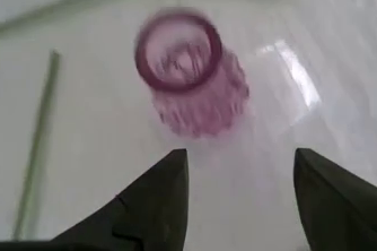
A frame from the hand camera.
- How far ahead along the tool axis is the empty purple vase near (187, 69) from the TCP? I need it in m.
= 0.055
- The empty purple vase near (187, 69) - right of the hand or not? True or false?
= False
